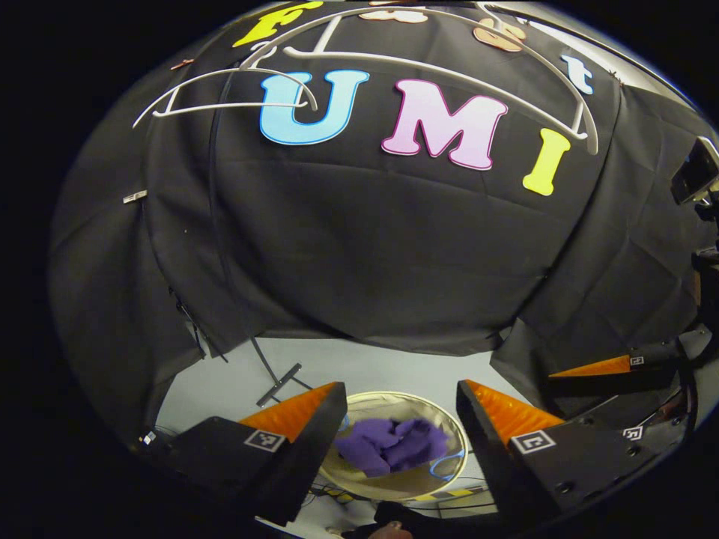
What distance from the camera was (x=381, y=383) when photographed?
1189mm

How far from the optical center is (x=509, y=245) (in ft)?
2.354

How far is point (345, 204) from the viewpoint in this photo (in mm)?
682

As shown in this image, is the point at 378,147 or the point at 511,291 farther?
the point at 511,291

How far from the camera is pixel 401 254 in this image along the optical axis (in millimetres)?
773

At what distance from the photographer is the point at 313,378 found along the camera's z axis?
1.286m

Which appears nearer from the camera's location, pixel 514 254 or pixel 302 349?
pixel 514 254

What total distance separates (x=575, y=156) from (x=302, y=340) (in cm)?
172.5

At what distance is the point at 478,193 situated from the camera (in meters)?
0.621

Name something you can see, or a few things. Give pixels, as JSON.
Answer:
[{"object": "round beige laundry hamper", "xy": [404, 483]}, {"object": "purple knit garment", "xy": [390, 445]}]

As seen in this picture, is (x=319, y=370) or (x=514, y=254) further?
(x=319, y=370)

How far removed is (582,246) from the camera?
2.113ft

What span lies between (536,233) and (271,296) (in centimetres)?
112.7

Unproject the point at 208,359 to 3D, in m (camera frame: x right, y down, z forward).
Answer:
(-1.106, 0.692, 1.336)

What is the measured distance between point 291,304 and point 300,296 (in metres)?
0.119

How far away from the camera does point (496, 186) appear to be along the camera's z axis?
60.2 centimetres

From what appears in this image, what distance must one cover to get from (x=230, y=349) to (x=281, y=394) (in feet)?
1.470

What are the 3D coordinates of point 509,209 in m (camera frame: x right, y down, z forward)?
(0.476, -0.226, 0.641)
